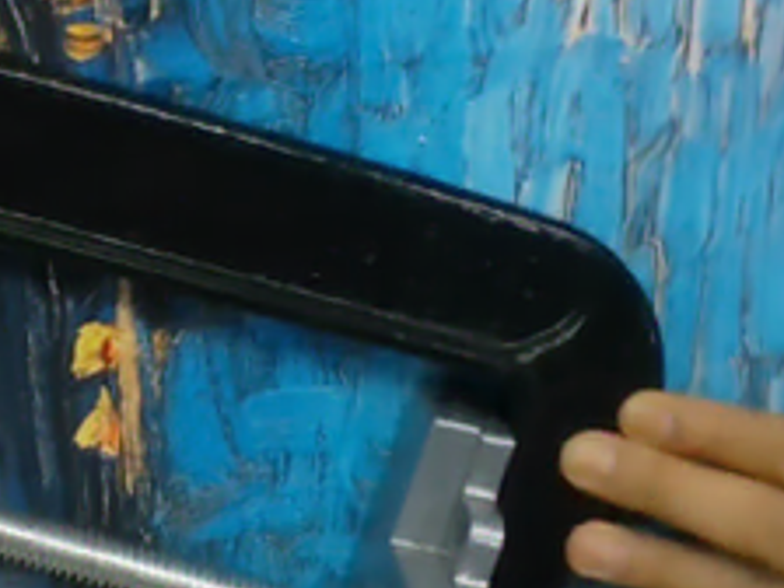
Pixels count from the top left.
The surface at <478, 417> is 2 cm above the work surface.
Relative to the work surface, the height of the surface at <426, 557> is 4 cm.
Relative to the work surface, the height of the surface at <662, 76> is 0 cm.
